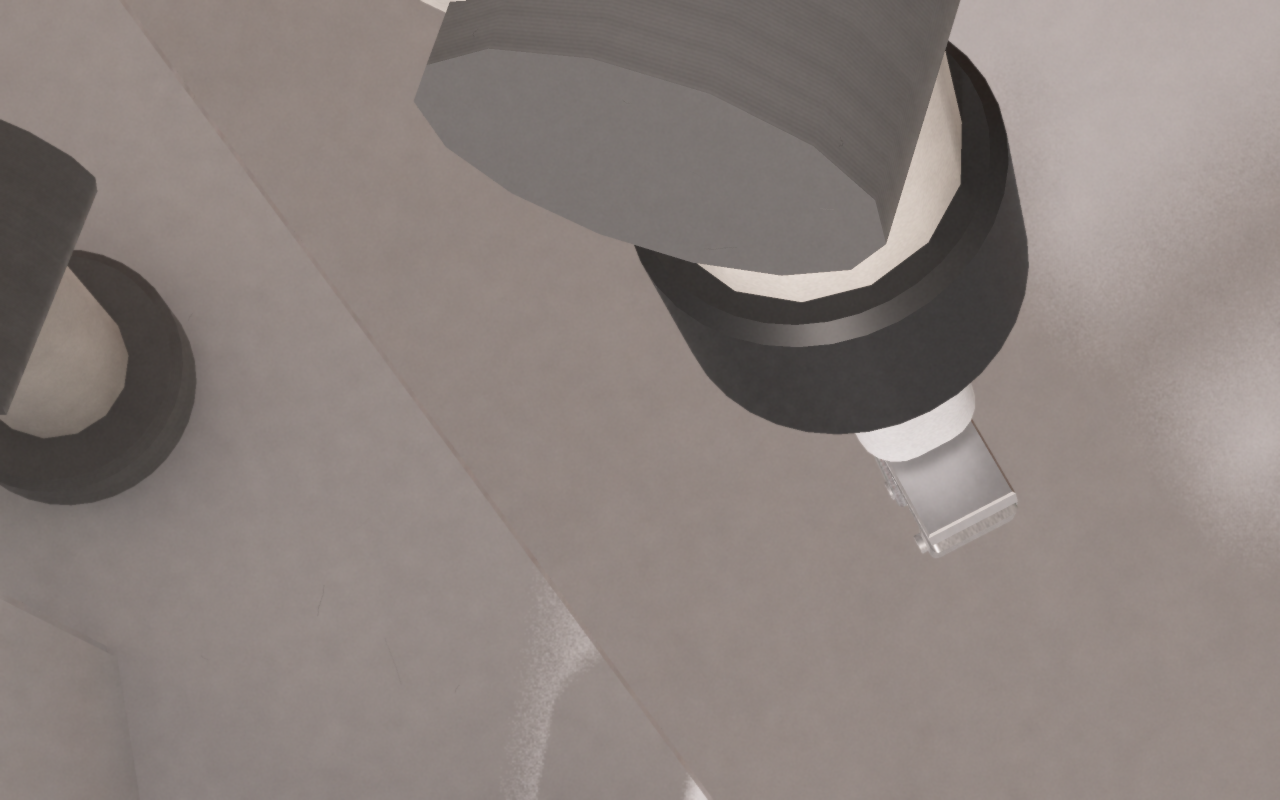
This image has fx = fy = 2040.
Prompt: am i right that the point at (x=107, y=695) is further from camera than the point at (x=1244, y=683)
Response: no

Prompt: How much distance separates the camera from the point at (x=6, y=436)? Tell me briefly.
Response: That's 78.6 centimeters.

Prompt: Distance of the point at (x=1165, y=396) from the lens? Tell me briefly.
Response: I'd say 157.1 centimeters.

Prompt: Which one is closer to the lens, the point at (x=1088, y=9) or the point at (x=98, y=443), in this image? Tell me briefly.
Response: The point at (x=98, y=443).

